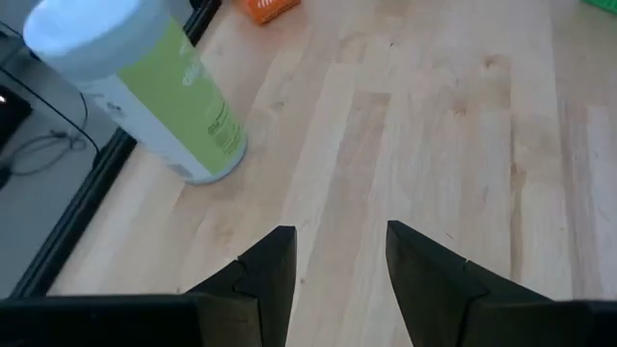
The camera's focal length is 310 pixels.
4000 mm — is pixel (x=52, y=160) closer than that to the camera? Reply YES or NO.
YES

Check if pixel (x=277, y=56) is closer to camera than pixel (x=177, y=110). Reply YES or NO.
NO

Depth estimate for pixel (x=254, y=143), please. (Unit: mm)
417 mm

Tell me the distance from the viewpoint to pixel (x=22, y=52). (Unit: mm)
2266 mm

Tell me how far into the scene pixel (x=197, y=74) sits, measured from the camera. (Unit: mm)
298 mm

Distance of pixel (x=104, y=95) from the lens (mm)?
256 mm

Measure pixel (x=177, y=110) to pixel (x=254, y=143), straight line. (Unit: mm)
134 mm

